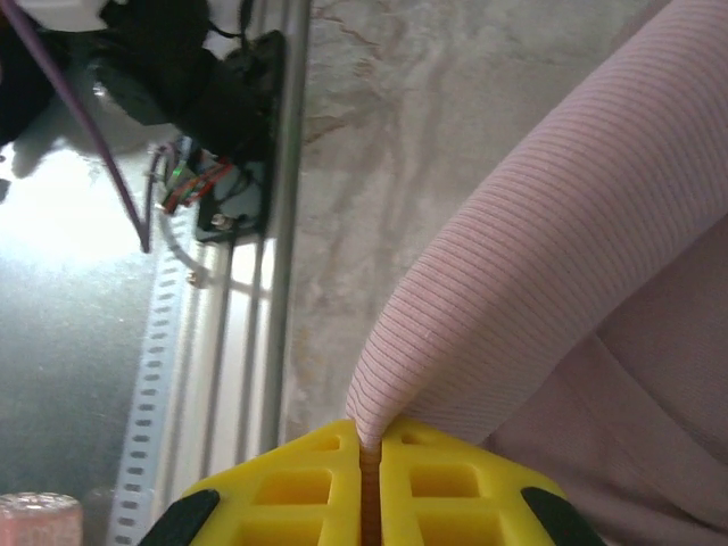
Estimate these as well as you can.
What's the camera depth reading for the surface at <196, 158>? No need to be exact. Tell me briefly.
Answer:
378mm or so.
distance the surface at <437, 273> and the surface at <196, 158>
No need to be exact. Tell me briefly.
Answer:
350mm
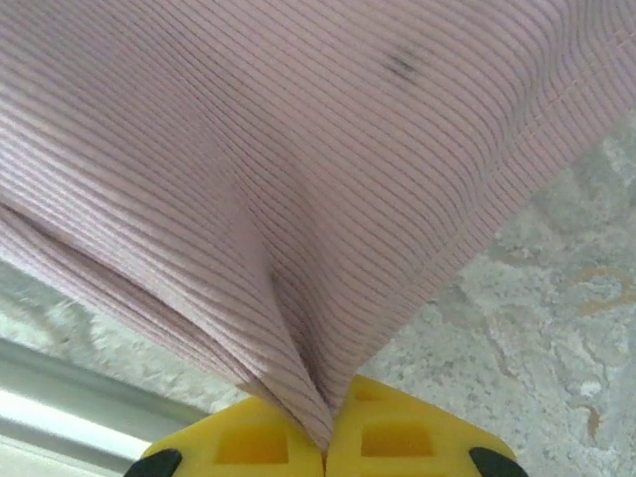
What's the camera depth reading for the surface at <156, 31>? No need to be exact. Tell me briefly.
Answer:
87mm or so.
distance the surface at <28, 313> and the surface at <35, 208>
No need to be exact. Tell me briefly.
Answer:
48mm
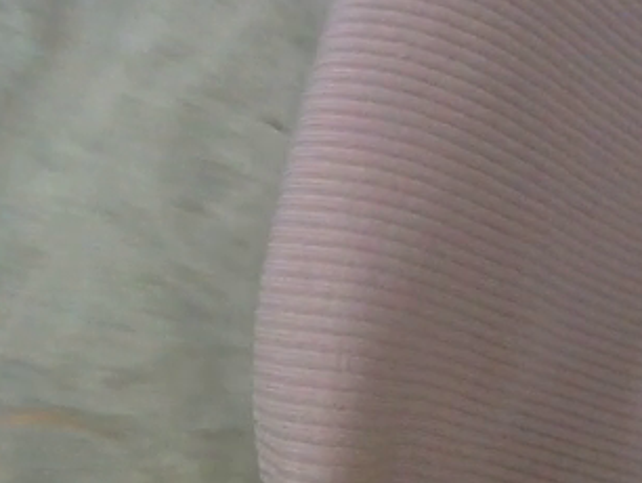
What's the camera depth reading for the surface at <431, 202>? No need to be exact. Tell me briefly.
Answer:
95mm or so.
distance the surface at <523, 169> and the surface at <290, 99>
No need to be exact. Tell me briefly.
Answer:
33mm
